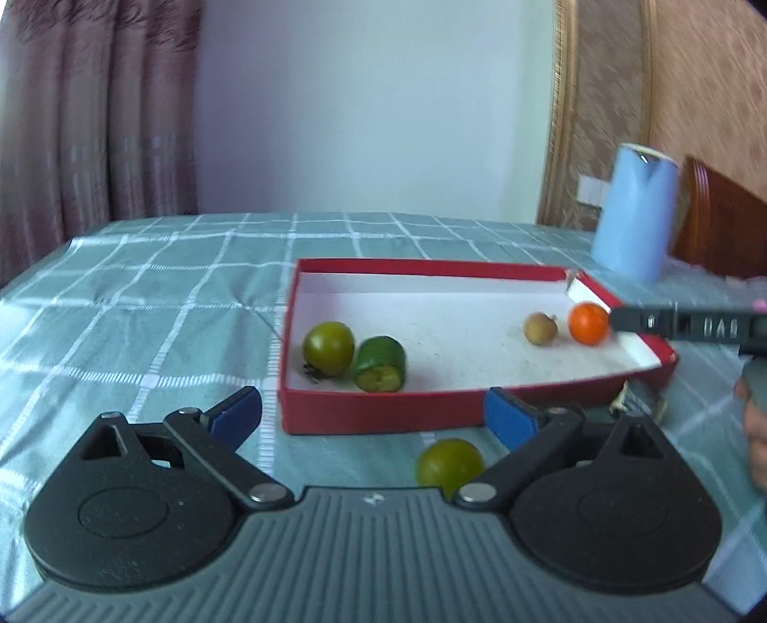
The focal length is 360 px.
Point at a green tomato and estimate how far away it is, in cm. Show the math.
Location: (329, 344)
Edges: (328, 322), (328, 376)
Apparent size = 376 - 322 = 54 px
Actual size ≈ 3.5 cm
Distance from the camera = focal length * actual size / apparent size = 360 * 3.5 / 54 = 23.3 cm
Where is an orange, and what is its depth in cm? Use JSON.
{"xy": [587, 321], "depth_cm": 28.2}
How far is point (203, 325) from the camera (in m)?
0.273
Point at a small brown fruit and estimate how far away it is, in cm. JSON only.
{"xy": [539, 327], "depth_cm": 27.9}
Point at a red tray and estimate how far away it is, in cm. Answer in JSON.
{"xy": [456, 317], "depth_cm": 31.9}
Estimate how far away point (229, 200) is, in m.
1.205
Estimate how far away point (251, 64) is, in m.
0.980
